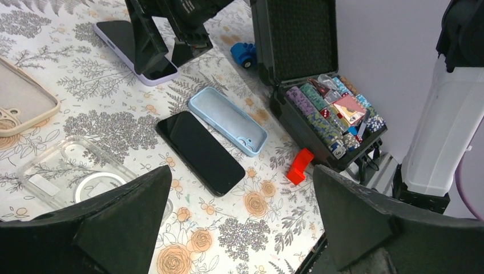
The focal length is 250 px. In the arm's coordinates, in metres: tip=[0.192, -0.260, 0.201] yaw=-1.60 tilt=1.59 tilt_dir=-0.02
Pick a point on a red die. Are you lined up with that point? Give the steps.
Red die: at (325, 112)
Going straight down, the gripper lands at: (159, 254)
Gap right in the image ≈ 0.257 m
Gap up in the image ≈ 0.294 m
Image right, in the arm's axes = (cos(yaw), sin(yaw)) = (cos(-1.60), sin(-1.60)) = (-0.029, -1.000)
Image up, in the arm's axes = (-sin(yaw), cos(yaw)) = (1.000, -0.029)
Move = gap right × image right + gap up × image up = 0.257 × (-0.029, -1.000) + 0.294 × (1.000, -0.029) = (0.287, -0.266) m
Target = tip + move = (0.192, -0.260) + (0.287, -0.266) = (0.479, -0.526) m
Length of the move = √(0.287² + (-0.266)²) = 0.391 m
Lined up (within 0.02 m)? 0.391 ≥ 0.02, so no
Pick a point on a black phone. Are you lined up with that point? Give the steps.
Black phone: at (207, 158)
Going straight down, the gripper lands at: (159, 254)
Gap right in the image ≈ 0.039 m
Gap up in the image ≈ 0.141 m
Image right, in the arm's axes = (cos(yaw), sin(yaw)) = (cos(-1.60), sin(-1.60)) = (-0.029, -1.000)
Image up, in the arm's axes = (-sin(yaw), cos(yaw)) = (1.000, -0.029)
Move = gap right × image right + gap up × image up = 0.039 × (-0.029, -1.000) + 0.141 × (1.000, -0.029) = (0.140, -0.043) m
Target = tip + move = (0.192, -0.260) + (0.140, -0.043) = (0.332, -0.303) m
Length of the move = √(0.140² + (-0.043)²) = 0.146 m
Lined up (within 0.02 m)? 0.146 ≥ 0.02, so no
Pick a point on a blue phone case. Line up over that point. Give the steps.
Blue phone case: at (209, 104)
Going straight down, the gripper lands at: (159, 254)
Gap right in the image ≈ 0.029 m
Gap up in the image ≈ 0.263 m
Image right, in the arm's axes = (cos(yaw), sin(yaw)) = (cos(-1.60), sin(-1.60)) = (-0.029, -1.000)
Image up, in the arm's axes = (-sin(yaw), cos(yaw)) = (1.000, -0.029)
Move = gap right × image right + gap up × image up = 0.029 × (-0.029, -1.000) + 0.263 × (1.000, -0.029) = (0.262, -0.037) m
Target = tip + move = (0.192, -0.260) + (0.262, -0.037) = (0.454, -0.297) m
Length of the move = √(0.262² + (-0.037)²) = 0.265 m
Lined up before the move (within 0.02 m)? 0.265 ≥ 0.02, so no
